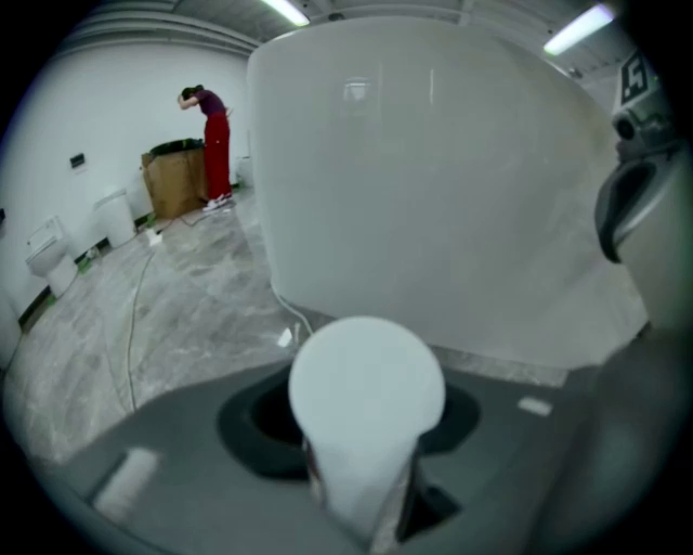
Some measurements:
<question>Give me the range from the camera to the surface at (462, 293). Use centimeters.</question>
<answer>25.6</answer>
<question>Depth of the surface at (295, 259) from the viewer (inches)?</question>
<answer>13.4</answer>
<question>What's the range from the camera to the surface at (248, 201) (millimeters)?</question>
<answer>1437</answer>
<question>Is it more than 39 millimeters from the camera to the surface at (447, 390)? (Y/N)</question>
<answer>Y</answer>
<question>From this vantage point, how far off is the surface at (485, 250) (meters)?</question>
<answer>0.202</answer>
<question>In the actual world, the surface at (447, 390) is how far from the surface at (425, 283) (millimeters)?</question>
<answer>229</answer>
